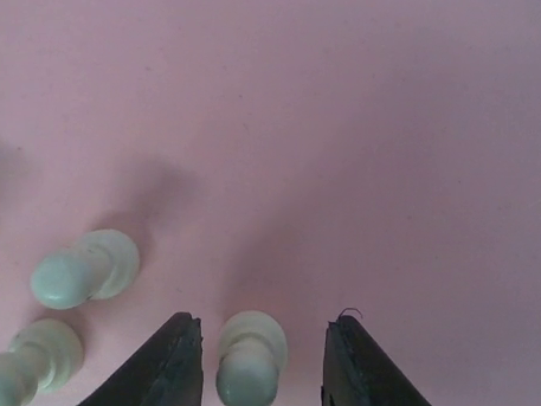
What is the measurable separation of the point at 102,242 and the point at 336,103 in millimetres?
62

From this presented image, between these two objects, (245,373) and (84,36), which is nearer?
(245,373)

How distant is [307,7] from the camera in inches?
4.26

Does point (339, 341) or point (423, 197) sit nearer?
point (339, 341)

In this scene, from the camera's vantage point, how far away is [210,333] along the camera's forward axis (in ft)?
0.361

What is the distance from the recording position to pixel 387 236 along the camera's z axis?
109 millimetres

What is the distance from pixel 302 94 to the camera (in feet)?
0.357

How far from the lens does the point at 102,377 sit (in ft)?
0.363

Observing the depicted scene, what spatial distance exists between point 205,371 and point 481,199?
0.076m

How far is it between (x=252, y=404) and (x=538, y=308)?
7.0cm

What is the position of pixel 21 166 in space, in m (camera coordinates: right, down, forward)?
(-0.060, -0.009, 0.110)

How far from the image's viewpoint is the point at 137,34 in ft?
0.358

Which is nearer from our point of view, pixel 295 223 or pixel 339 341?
pixel 339 341

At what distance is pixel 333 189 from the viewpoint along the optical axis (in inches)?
4.29

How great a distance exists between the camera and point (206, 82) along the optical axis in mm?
109

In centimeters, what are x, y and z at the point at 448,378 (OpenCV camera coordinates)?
(4.1, 4.0, 10.9)

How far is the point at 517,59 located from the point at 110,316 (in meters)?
0.113

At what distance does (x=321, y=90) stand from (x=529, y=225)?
58 millimetres

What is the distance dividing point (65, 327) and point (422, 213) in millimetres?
87

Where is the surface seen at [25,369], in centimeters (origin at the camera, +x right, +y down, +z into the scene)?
(-4.8, 3.3, 9.2)

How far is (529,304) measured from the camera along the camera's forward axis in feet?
0.356
